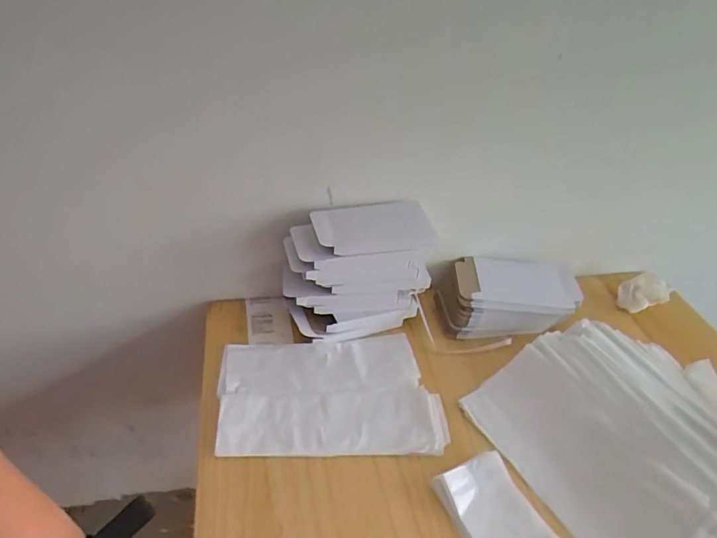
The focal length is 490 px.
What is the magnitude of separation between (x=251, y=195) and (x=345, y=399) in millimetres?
302

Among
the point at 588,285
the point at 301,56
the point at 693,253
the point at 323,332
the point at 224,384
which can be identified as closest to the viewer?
the point at 301,56

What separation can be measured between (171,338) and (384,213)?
0.390m

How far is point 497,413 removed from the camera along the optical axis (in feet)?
1.968

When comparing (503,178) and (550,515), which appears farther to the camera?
(503,178)

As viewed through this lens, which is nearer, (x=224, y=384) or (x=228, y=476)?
(x=228, y=476)

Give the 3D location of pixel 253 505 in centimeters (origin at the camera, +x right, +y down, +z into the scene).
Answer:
(-10.8, 24.3, 50.8)

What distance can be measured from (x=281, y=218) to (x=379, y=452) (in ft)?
1.100

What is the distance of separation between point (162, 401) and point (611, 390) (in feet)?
2.230

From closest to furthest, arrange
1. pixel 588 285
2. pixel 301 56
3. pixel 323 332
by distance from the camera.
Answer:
pixel 301 56 < pixel 323 332 < pixel 588 285

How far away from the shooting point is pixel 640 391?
56.3 cm

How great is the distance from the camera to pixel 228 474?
530mm

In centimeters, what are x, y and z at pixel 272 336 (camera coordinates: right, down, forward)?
(-12.1, 9.4, 68.9)

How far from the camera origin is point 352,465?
21.53 inches

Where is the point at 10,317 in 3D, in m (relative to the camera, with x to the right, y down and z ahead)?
(-0.535, 0.074, 0.760)

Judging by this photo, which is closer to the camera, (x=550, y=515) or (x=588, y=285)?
(x=550, y=515)

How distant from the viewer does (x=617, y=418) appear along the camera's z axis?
55.2 cm

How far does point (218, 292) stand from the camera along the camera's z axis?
728 mm

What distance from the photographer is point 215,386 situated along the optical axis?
603mm

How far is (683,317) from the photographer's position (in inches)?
30.09

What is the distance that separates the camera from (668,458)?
511 mm

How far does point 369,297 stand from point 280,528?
11.59 inches

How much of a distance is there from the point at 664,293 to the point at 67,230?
2.911ft
